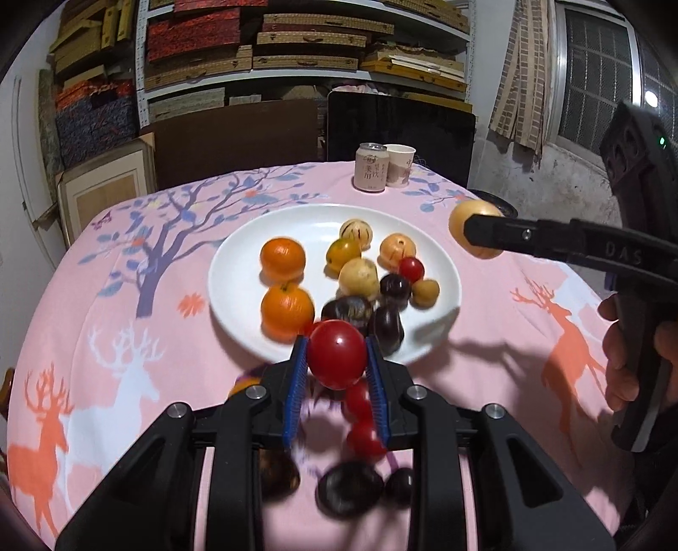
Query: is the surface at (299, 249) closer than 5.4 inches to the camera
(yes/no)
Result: no
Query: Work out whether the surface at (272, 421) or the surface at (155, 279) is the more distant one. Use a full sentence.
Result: Looking at the surface at (272, 421) and the surface at (155, 279), the one further back is the surface at (155, 279).
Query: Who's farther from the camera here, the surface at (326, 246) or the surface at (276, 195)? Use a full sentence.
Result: Between the surface at (326, 246) and the surface at (276, 195), the object deeper in the scene is the surface at (276, 195).
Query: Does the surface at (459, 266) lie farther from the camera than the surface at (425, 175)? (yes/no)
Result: no
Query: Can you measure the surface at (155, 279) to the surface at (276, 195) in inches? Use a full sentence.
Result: The surface at (155, 279) and the surface at (276, 195) are 10.6 inches apart.
